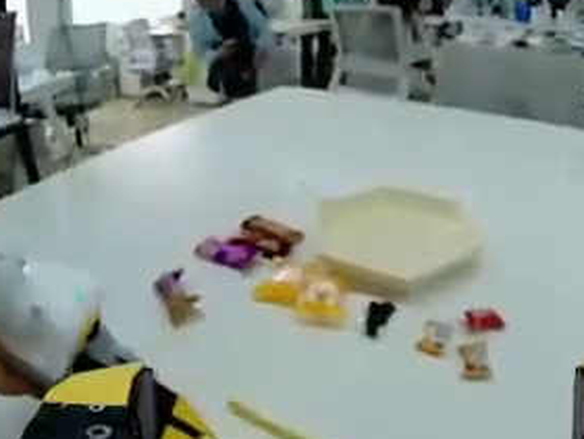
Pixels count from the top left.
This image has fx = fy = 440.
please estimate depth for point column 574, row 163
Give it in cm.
It's roughly 73.3 centimeters from the lens.
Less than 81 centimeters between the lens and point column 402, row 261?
Yes
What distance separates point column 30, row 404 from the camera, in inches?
I'd say 13.3 inches.
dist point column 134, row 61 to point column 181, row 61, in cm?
I get 57.0 centimeters.
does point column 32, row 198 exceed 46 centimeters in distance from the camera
Yes
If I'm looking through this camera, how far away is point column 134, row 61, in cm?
That's 437.9 centimeters.
